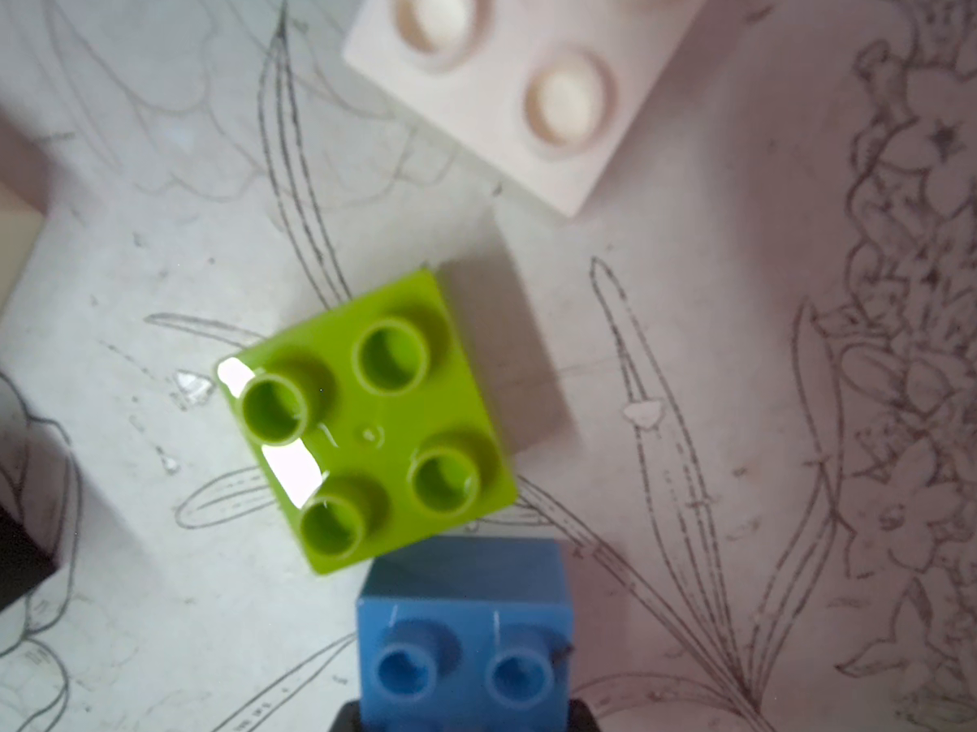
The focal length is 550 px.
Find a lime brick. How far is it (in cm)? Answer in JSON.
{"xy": [354, 398], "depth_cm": 7.0}
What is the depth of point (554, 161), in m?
0.063
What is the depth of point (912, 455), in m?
0.089
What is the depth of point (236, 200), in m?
0.084
